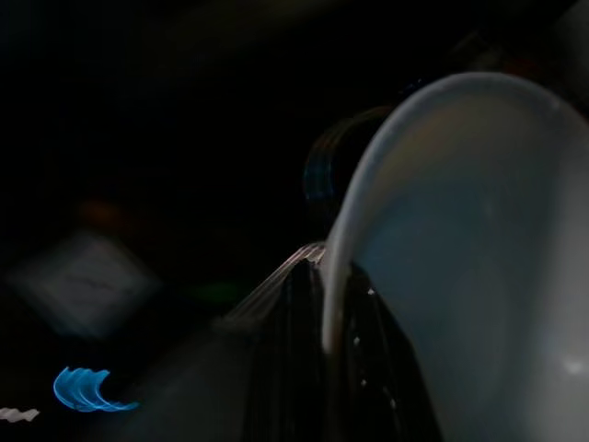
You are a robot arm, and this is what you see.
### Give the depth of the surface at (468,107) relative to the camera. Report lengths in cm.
The surface at (468,107) sits about 11.2 cm away.

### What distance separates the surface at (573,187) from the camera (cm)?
Somewhere near 14.7 cm.

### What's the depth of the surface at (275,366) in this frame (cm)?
It's roughly 6.9 cm from the lens.

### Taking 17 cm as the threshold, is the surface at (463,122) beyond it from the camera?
nope

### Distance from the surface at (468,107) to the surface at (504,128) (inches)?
Straight line: 1.0 in.

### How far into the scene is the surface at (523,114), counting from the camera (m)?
0.127 m from the camera.

